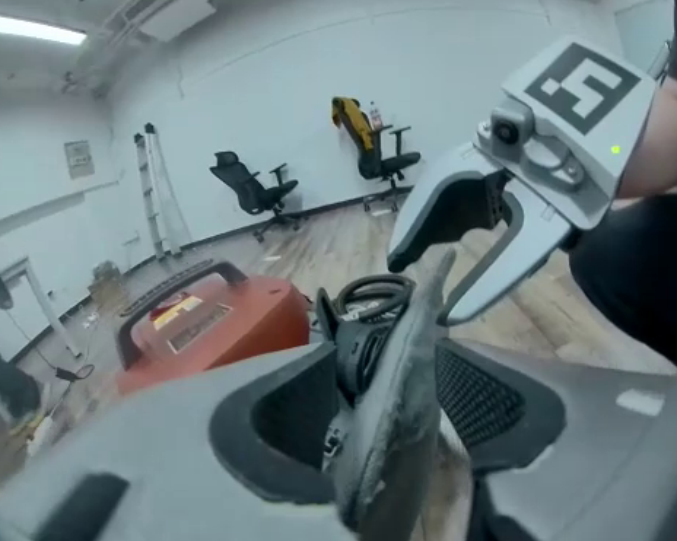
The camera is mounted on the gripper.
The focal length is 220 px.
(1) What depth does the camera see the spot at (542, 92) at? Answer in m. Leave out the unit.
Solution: 0.065
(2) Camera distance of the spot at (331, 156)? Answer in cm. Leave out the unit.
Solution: 238.6
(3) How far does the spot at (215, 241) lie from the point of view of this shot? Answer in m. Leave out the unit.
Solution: 3.120
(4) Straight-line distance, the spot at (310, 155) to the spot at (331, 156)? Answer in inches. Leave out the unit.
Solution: 10.4
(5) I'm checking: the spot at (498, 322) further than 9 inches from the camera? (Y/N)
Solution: Y.
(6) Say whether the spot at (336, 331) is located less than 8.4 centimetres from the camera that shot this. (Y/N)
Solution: N.
